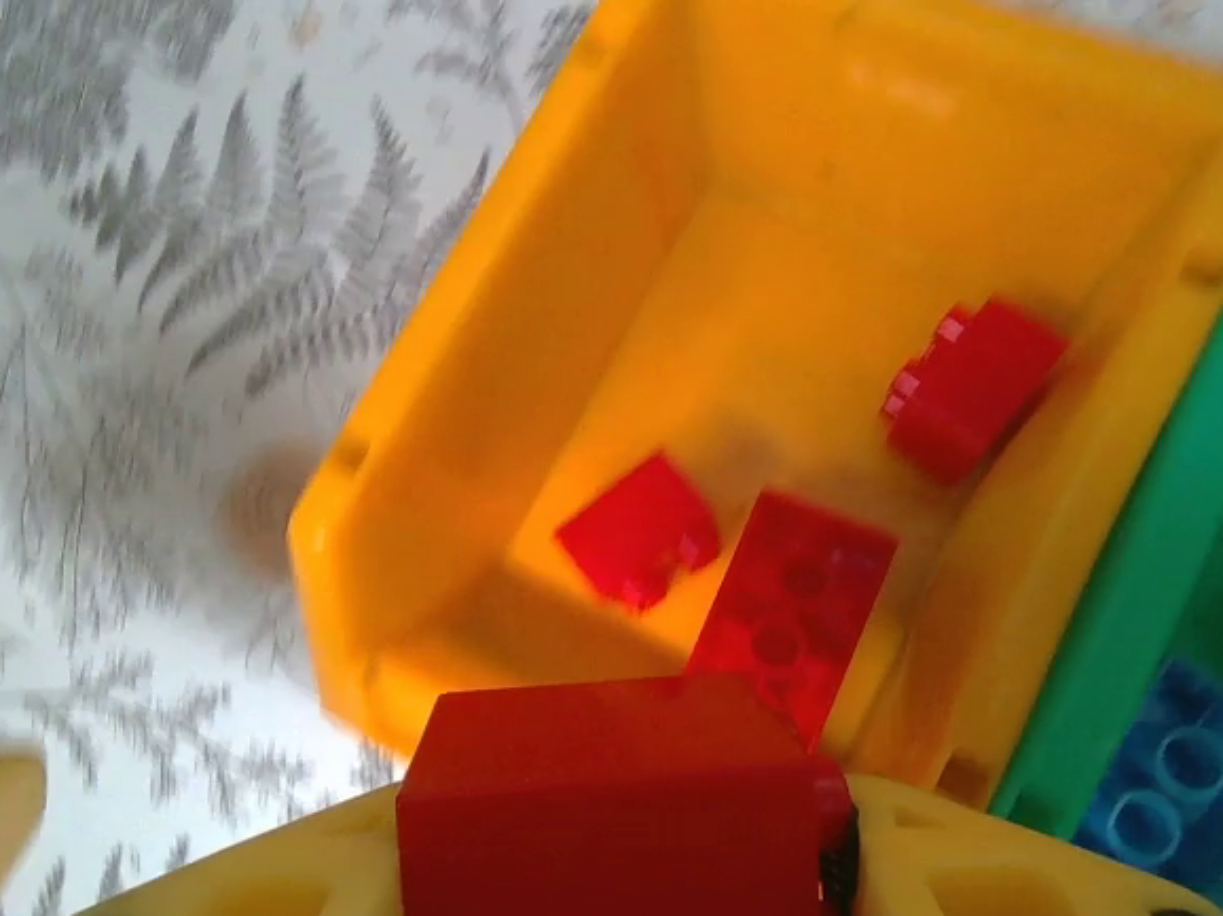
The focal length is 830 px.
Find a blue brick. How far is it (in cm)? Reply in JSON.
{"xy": [1188, 773], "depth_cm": 16.3}
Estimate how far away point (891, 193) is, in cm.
19.3
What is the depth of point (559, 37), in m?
0.249
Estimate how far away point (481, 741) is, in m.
0.081
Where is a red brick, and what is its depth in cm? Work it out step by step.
Location: (612, 836)
Opposite edges: (398, 846), (822, 846)
Apparent size = 822 − 398 = 424 px
Physical size ≈ 3.6 cm
Distance = focal length × physical size ÷ apparent size = 830 × 3.6 ÷ 424 = 7.0 cm
